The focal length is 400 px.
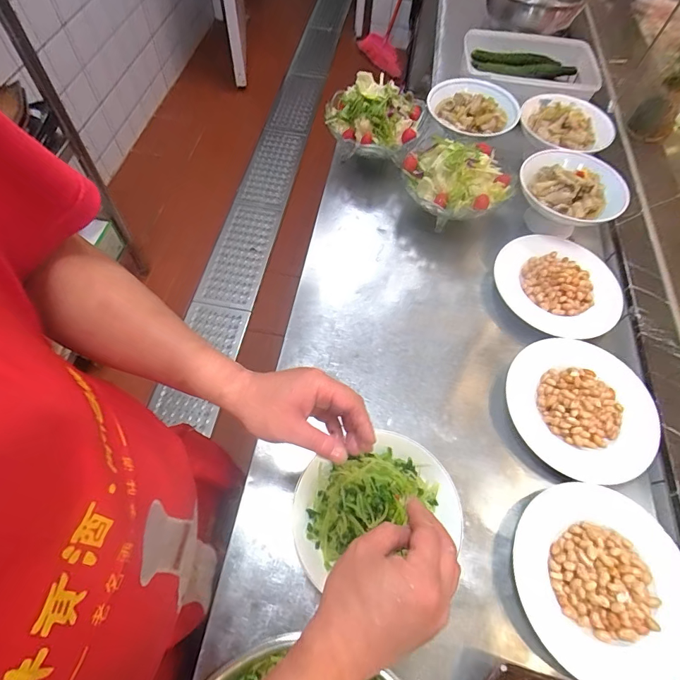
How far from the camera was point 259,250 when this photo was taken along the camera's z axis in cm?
179.9

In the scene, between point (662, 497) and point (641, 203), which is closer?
point (662, 497)

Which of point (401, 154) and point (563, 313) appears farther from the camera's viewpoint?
point (401, 154)

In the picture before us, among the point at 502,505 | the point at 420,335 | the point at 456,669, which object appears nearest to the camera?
the point at 456,669

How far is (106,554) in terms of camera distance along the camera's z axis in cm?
26.1

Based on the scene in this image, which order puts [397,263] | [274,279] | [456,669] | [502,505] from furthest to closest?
1. [274,279]
2. [397,263]
3. [502,505]
4. [456,669]

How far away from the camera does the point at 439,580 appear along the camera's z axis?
285mm

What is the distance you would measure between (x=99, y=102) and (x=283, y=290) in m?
1.230

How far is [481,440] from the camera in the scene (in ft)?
2.072

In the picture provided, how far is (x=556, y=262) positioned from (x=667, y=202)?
0.429 m

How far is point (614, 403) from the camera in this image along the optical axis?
648 millimetres

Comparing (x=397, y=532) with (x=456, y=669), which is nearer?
(x=397, y=532)

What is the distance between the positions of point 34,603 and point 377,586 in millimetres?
204

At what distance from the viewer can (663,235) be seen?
36.30 inches

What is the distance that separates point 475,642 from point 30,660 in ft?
1.619

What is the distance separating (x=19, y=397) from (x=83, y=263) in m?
0.206

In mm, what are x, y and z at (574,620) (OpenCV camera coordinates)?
(294, 351, 507)

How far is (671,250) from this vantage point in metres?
0.888

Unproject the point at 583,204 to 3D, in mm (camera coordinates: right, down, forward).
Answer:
(485, -269, 806)

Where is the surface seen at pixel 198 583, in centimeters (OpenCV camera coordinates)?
(-16.5, 28.3, 47.2)

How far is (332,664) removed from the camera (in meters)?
0.261

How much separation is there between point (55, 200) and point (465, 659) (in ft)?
2.159

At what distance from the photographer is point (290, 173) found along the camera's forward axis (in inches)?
82.65
